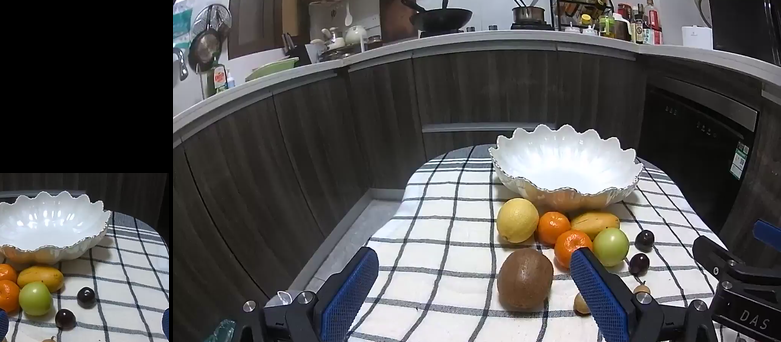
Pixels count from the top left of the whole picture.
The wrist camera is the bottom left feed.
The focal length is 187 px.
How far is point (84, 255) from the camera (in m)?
0.380
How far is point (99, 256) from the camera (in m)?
0.382
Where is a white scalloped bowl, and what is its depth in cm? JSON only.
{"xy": [46, 230], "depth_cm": 45.5}
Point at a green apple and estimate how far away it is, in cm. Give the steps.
Location: (35, 298)
Endpoints: (27, 284), (43, 315)
Size in pixels = √((43 − 27)² + (315 − 284)²) = 35 px
True size ≈ 4.7 cm
Depth = focal length × true size / size in pixels = 187 × 4.7 / 35 = 25.1 cm
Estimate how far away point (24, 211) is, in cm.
47.2
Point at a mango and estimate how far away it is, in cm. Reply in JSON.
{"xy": [40, 277], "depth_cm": 27.9}
